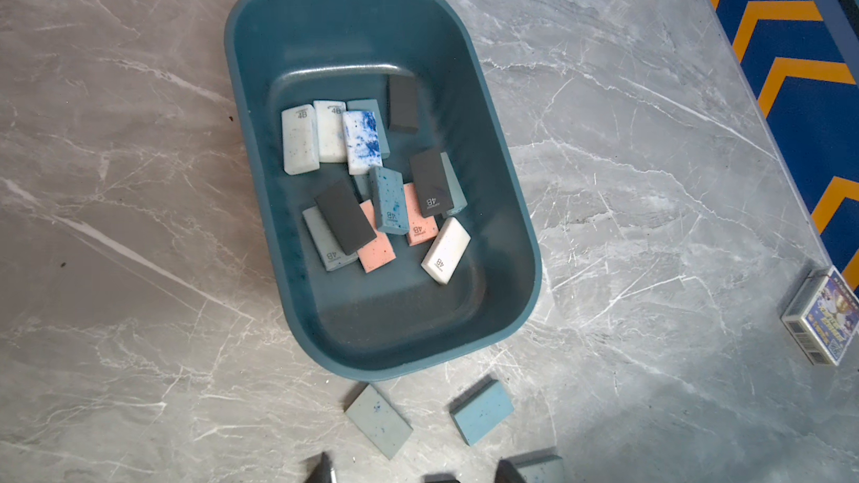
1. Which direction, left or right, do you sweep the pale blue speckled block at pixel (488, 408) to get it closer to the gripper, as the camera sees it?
Left.
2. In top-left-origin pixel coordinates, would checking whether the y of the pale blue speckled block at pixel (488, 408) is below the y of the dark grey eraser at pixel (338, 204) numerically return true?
No.
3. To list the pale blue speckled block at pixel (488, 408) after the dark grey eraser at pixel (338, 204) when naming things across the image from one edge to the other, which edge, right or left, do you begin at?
Left.
